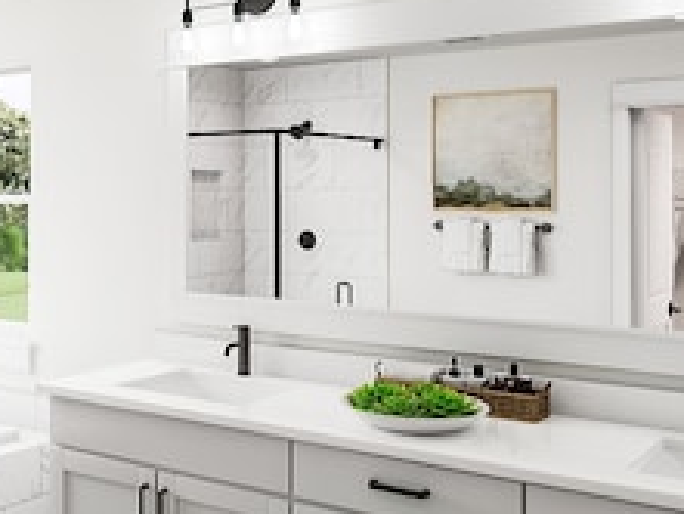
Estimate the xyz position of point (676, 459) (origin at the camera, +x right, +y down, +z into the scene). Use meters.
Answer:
(0.82, 0.51, 2.92)

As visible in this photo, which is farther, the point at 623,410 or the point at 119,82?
the point at 119,82

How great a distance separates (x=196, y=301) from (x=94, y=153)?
2.56 feet

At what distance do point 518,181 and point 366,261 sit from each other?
0.57 metres

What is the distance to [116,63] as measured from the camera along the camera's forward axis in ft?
13.0

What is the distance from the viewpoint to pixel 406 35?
3.32 meters

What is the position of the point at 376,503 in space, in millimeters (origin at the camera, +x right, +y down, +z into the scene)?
(70, 633, 2799)

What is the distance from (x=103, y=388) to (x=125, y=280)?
2.58 ft

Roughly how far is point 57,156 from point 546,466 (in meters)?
2.41

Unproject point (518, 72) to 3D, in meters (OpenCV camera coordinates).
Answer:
(0.49, -0.54, 3.16)

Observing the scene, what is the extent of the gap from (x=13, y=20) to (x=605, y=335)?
8.79ft

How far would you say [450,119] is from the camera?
325 centimetres

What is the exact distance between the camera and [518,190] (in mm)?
3138

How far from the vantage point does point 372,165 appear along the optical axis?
11.1 feet

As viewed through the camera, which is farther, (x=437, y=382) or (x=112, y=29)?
(x=112, y=29)

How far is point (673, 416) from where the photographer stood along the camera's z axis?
3.05m

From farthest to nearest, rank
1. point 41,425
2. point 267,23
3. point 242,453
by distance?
point 41,425 > point 267,23 > point 242,453

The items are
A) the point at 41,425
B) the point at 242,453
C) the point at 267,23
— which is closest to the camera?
the point at 242,453

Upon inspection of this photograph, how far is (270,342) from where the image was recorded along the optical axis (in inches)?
145

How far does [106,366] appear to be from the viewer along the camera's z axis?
403 cm

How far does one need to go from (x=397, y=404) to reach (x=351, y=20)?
1.28 meters

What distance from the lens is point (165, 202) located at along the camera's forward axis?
3.86 m

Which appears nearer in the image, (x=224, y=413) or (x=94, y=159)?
(x=224, y=413)
